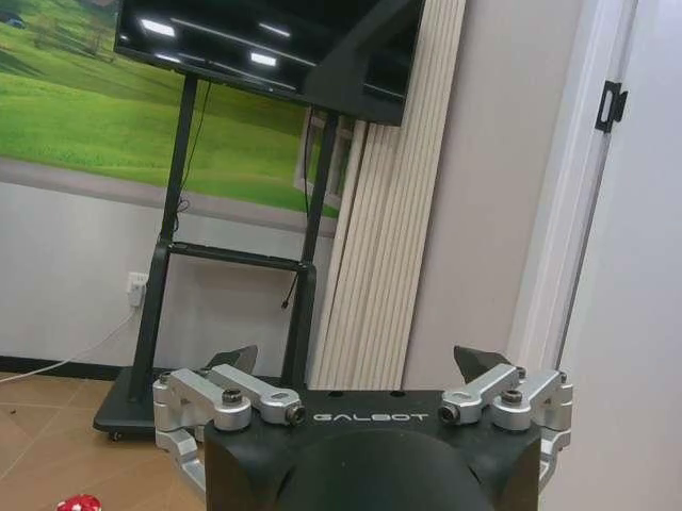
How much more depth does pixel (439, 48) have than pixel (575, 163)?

0.53m

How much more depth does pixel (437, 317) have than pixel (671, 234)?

0.46m

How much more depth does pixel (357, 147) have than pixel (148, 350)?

0.26m

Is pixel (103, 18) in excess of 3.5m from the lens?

no

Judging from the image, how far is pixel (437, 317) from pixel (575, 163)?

0.74m

